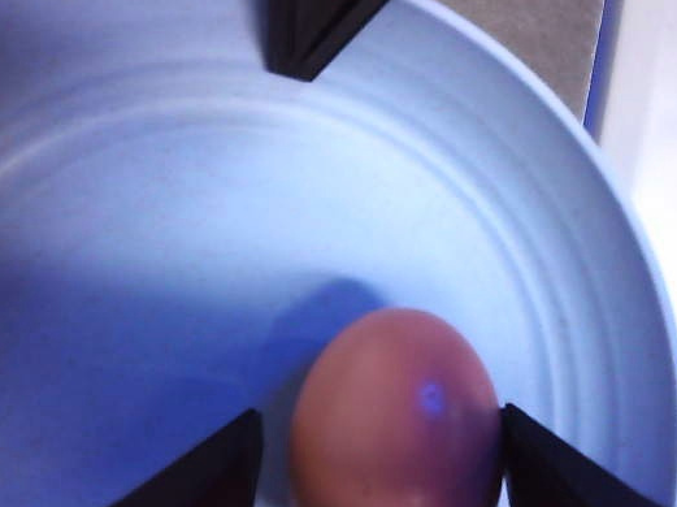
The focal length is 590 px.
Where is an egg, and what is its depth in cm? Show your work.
Position in the image: (396, 447)
Edges: (290, 450), (500, 450)
Span in pixels = 500 - 290 = 210 px
Real span ≈ 4.0 cm
Depth = focal length · real span / span in pixels = 590 · 4.0 / 210 = 11.2 cm
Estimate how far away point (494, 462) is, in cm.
11.2
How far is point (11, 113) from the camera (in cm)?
12.9
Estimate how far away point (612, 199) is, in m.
0.16
